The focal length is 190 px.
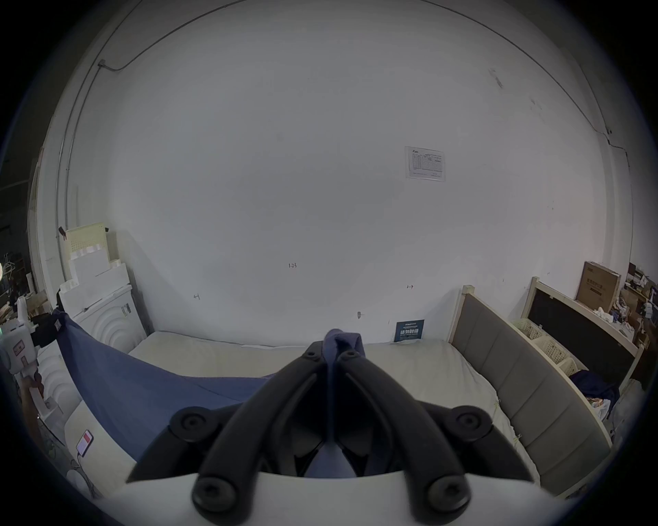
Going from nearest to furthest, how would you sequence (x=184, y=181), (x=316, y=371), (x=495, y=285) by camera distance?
(x=316, y=371) → (x=184, y=181) → (x=495, y=285)

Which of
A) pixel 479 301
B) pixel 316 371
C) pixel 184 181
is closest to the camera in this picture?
pixel 316 371

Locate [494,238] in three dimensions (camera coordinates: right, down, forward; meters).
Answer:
(1.004, -0.148, 0.892)

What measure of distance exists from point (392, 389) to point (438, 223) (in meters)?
1.02

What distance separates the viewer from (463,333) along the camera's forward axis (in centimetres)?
84.5

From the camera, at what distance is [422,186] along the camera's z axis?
839mm

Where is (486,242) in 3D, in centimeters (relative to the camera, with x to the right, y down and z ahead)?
(93.2, -12.1, 90.2)

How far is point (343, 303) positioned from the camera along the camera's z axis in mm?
1003

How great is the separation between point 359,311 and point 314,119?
39.34 inches

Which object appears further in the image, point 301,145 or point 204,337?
point 204,337

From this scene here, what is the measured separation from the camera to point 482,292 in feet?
3.23

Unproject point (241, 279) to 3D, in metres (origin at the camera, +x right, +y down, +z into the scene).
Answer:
(-0.465, 0.085, 0.976)

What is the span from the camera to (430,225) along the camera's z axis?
88.9 centimetres

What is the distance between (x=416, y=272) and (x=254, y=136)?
1.08 meters

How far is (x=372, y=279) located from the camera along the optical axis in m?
0.97

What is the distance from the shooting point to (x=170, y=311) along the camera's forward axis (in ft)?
3.44

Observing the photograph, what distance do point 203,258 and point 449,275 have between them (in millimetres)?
1383

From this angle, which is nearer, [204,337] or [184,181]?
[184,181]

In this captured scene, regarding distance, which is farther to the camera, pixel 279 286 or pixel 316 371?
pixel 279 286

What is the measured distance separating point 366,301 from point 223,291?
794 mm

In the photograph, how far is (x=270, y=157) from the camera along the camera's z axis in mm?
814

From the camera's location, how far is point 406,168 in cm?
81.9

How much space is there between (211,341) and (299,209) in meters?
0.93
